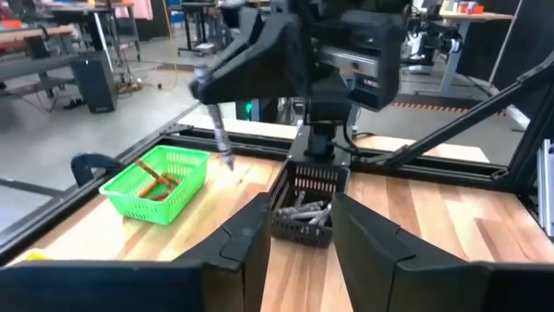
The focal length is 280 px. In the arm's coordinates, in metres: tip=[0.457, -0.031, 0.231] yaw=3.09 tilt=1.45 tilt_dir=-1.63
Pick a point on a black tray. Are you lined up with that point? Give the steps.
Black tray: pixel (303, 204)
Where the gripper would land if it went straight down: below the picture
Offset right in the picture ~ 0.034 m
Offset up in the picture ~ 0.299 m
Picture right, in the arm's axes = (cos(yaw), sin(yaw)) = (cos(3.09), sin(3.09)) = (-0.999, 0.052)
Picture up, in the arm's axes = (-sin(yaw), cos(yaw)) = (-0.052, -0.999)
Move = offset right * picture right + offset up * picture up = 0.034 * (-0.999, 0.052) + 0.299 * (-0.052, -0.999) = (-0.050, -0.297) m
Goal = tip + move = (0.457, -0.031) + (-0.050, -0.297) = (0.407, -0.328) m
Distance to move = sqrt((-0.050)**2 + (-0.297)**2) = 0.301 m
Lined up (within 0.02 m)? 0.301 >= 0.02, so no
